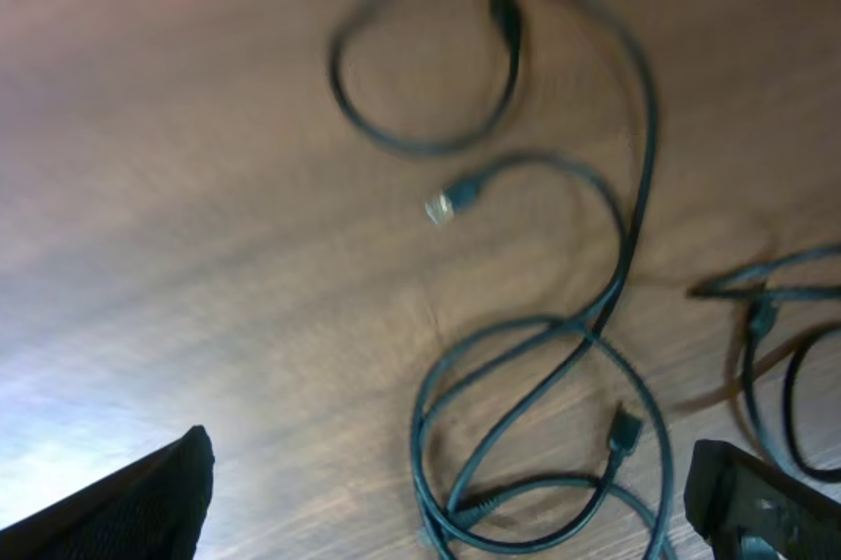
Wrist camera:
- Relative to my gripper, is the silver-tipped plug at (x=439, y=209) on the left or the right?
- That's left.
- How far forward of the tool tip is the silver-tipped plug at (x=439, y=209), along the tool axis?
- 0.225 m ahead.
